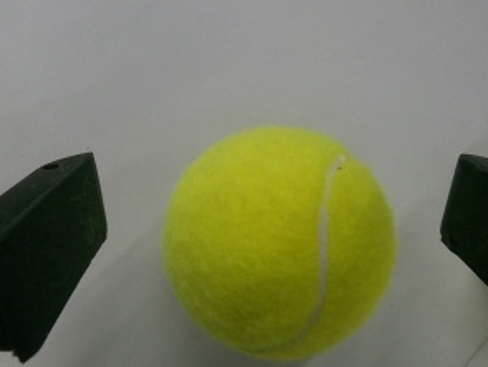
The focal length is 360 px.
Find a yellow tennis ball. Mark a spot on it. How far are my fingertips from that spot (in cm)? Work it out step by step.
Where the fingertips would meet: pixel (266, 183), depth ≈ 10.8 cm
Yellow tennis ball: pixel (279, 241), depth ≈ 7.6 cm
Ahead = object depth - fingertip depth = 7.6 - 10.8 = -3.2 cm
Right of the fingertips ≈ 0.1 cm
Down from the fingertips ≈ 1.4 cm
Distance = √(ahead² + right² + down²) = √((-3.2)² + 0.1² + 1.4²) = 3.5 cm
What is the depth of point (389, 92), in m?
0.160
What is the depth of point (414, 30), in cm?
16.9
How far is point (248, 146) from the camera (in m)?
0.087
